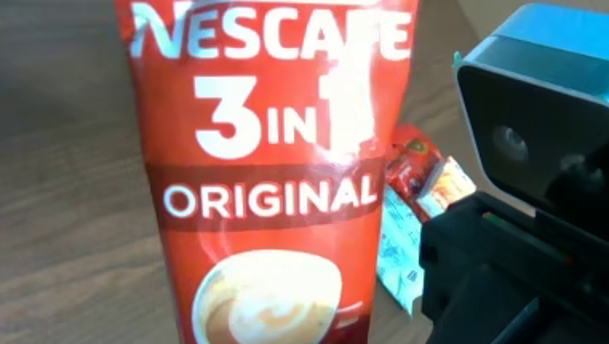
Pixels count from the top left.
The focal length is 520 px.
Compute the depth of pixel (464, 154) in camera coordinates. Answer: Its depth is about 0.686 m.
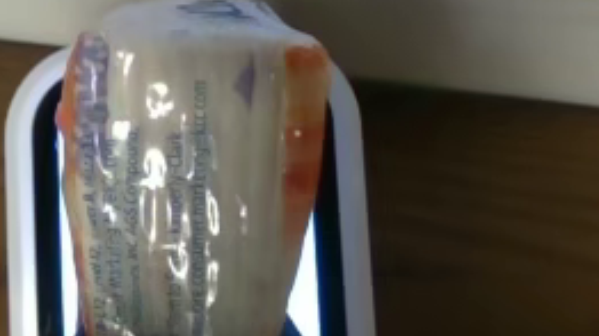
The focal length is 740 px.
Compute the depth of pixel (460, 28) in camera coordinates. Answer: Its depth is about 0.256 m.
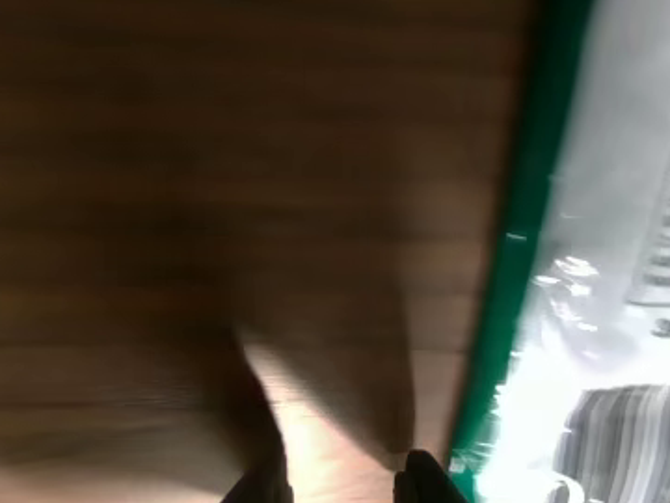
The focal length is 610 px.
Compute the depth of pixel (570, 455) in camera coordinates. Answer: Its depth is about 0.098 m.
